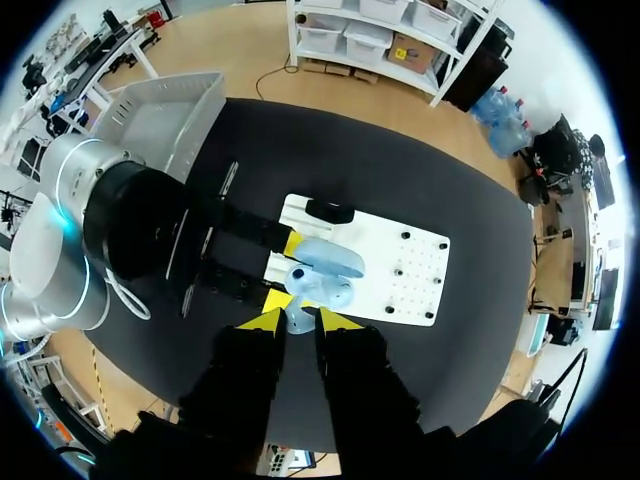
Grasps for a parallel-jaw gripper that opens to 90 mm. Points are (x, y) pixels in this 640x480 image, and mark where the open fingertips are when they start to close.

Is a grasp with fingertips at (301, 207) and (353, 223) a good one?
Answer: Yes

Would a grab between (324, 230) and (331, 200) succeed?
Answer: Yes

